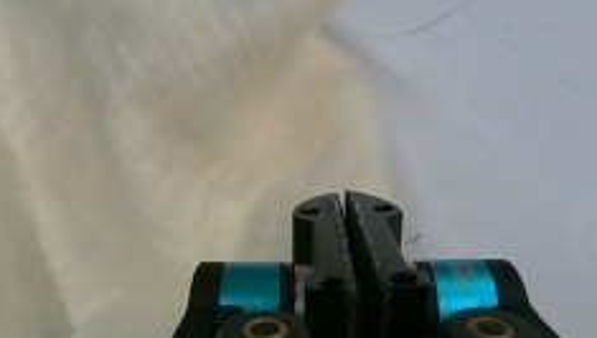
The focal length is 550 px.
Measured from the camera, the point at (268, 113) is 17.8 cm away.
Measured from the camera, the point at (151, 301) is 13.9 cm away.
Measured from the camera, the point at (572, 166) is 16.0 cm away.
